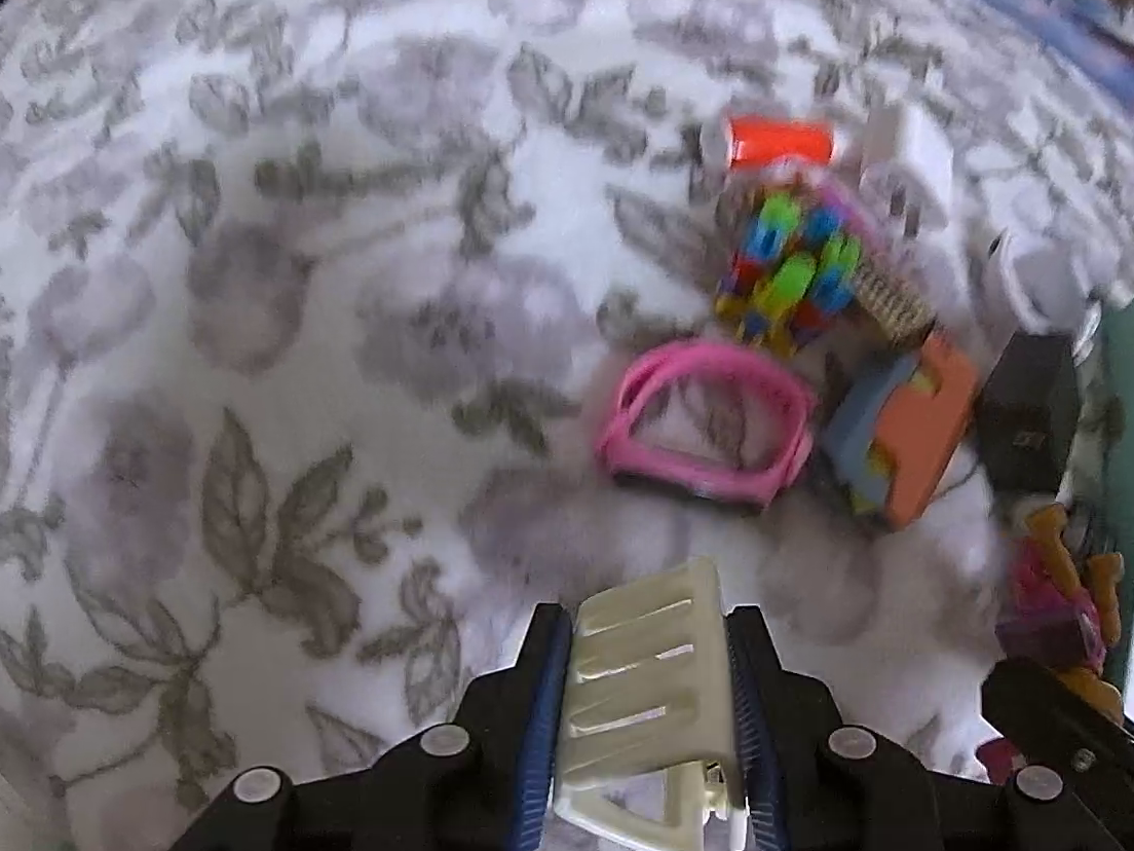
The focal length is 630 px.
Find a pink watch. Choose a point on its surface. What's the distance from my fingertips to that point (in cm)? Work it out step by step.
Where the fingertips would meet: at (638, 619), depth: about 13.1 cm
Pink watch: at (626, 457), depth: about 16.8 cm
Forward = object depth - fingertip depth = 16.8 - 13.1 = 3.7 cm
Right of the fingertips: about -0.3 cm
Down from the fingertips: about -3.4 cm
Total distance = sqrt(forward^2 + right^2 + down^2) = sqrt(3.7^2 + (-0.3)^2 + (-3.4)^2) = 5.0 cm
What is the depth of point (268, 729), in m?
0.144
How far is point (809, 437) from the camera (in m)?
0.190
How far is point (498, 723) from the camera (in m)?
0.078
